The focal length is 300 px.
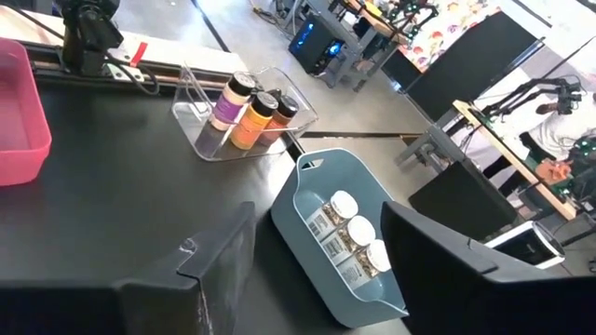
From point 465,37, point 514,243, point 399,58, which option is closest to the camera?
point 514,243

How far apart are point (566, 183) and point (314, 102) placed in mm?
2300

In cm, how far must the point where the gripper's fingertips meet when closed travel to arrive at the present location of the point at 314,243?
34.9

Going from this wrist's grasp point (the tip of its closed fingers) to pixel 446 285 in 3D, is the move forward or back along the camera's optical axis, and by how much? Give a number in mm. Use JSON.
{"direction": "back", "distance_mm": 39}

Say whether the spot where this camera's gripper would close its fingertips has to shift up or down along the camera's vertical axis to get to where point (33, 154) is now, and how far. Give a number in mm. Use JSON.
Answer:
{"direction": "up", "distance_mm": 32}

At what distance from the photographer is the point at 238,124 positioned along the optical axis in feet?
1.868

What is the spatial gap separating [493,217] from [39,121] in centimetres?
273.2

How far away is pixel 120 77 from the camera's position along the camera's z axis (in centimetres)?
51.4

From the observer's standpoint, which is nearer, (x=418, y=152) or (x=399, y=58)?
(x=418, y=152)

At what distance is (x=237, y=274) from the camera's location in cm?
8.1

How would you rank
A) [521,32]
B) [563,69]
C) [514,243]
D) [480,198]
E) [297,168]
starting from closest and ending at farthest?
[297,168] → [514,243] → [480,198] → [563,69] → [521,32]

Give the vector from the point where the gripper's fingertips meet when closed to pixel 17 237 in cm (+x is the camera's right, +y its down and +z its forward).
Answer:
(-30.0, 5.5, 20.2)

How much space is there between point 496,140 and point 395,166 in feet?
3.115

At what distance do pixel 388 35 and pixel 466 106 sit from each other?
120.0 cm

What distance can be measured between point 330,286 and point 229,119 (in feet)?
1.116

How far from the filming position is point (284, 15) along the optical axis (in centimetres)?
403.1

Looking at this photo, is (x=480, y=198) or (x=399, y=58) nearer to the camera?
(x=480, y=198)

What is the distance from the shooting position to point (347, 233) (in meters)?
0.462

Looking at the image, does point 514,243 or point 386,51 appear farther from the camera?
point 386,51

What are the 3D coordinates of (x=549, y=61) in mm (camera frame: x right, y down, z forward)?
(2964, -1231, 3511)

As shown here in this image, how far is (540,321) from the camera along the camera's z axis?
4.7cm

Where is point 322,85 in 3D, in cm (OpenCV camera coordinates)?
(29.8, -94.3, 349.1)

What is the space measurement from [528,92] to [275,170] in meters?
3.160

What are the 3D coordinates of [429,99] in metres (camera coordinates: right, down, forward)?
(2.083, -1.065, 4.731)

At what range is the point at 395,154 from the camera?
11.033 ft

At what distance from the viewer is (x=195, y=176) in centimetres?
49.5

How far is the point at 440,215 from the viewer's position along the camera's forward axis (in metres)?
2.648
